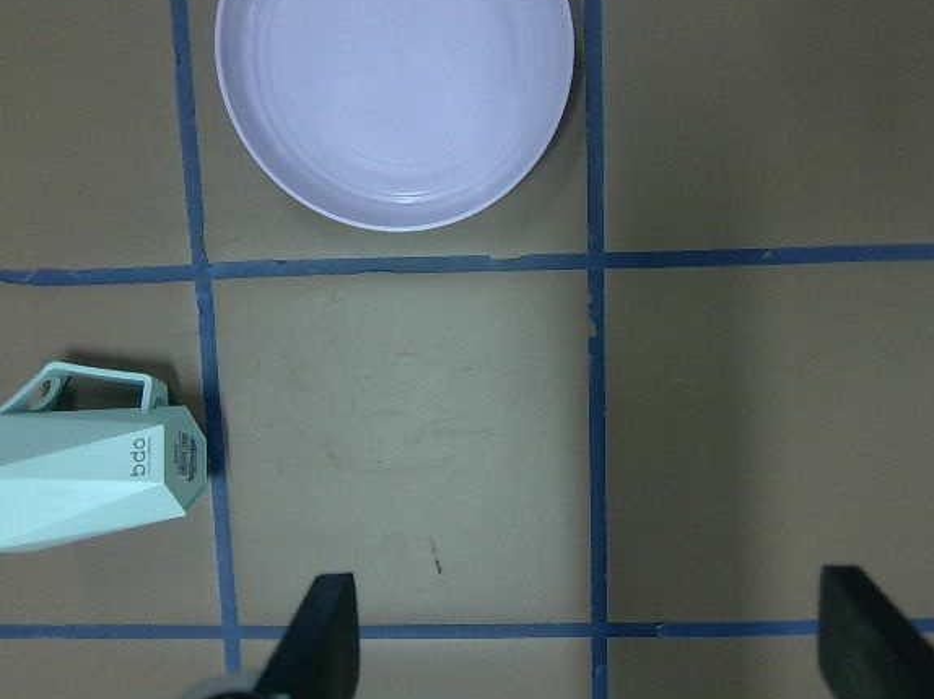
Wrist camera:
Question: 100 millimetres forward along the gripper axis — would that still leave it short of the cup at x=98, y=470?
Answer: yes

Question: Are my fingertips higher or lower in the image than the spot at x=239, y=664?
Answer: higher

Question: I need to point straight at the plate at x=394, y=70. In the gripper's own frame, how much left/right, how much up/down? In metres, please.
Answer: 0.090 metres left, 0.167 metres up

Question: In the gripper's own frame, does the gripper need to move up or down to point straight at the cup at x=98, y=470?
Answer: down

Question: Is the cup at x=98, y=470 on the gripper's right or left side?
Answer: left

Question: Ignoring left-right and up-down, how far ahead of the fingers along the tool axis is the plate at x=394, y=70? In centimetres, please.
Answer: 29.6 centimetres

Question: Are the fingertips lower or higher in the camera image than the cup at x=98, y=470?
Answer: lower

